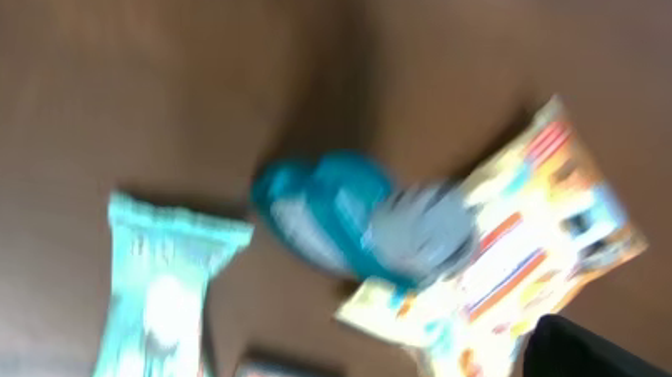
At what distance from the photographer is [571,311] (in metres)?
0.45

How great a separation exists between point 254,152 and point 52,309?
15.7cm

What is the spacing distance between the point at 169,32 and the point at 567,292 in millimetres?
325

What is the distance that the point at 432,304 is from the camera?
0.34 meters

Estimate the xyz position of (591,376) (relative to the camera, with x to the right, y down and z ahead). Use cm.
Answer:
(3.6, 2.7, 8.6)

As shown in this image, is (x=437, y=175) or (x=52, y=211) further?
(x=437, y=175)

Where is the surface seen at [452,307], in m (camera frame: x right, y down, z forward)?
(0.071, 0.074, 0.356)

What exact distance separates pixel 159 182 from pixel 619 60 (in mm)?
385

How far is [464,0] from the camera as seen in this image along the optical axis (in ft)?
1.38

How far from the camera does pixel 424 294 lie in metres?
0.34

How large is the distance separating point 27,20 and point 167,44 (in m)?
0.09

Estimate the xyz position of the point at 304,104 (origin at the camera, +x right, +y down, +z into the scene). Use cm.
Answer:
(-2.3, -5.8, 36.9)

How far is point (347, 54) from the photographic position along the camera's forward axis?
0.38m

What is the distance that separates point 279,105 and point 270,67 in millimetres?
27

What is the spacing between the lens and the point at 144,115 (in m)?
0.33

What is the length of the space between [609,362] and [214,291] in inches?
11.31

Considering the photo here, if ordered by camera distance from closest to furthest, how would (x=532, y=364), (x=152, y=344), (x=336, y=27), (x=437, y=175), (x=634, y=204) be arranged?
(x=532, y=364), (x=152, y=344), (x=336, y=27), (x=437, y=175), (x=634, y=204)

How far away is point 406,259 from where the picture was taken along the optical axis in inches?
8.25

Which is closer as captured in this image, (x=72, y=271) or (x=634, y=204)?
(x=72, y=271)

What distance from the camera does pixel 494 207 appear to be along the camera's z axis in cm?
37.7

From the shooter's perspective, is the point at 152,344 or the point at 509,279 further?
the point at 509,279

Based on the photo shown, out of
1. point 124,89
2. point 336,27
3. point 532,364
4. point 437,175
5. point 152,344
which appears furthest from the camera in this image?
point 437,175

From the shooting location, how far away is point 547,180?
1.254 feet
